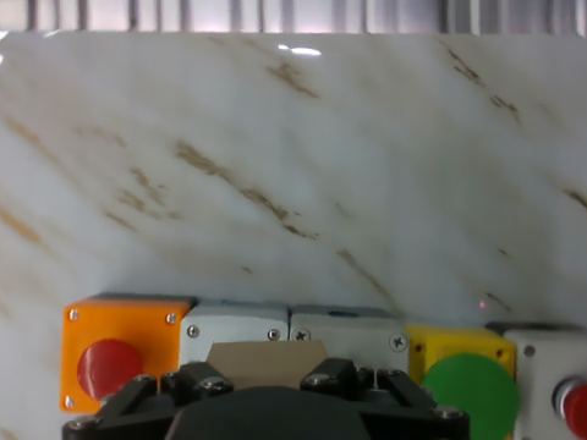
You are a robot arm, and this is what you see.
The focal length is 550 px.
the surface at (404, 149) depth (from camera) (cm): 42.5
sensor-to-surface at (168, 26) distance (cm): 42.5
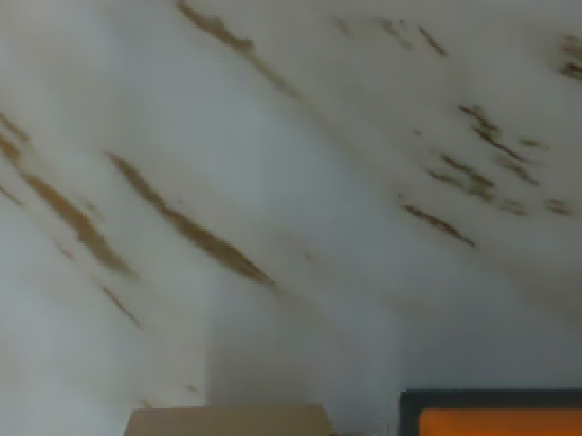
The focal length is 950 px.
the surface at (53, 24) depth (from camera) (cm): 32.2
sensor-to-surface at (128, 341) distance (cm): 32.5
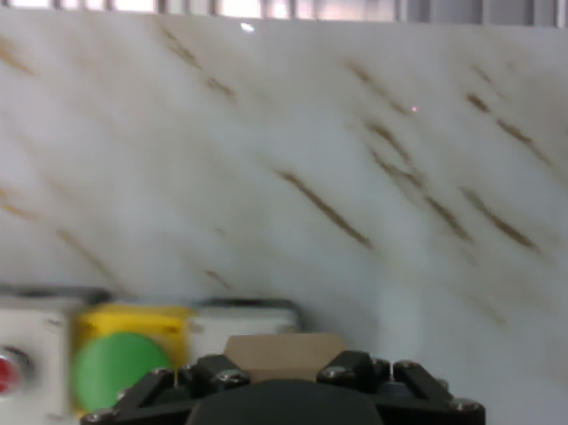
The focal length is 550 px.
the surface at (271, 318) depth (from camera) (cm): 35.9
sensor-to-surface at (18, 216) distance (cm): 42.5
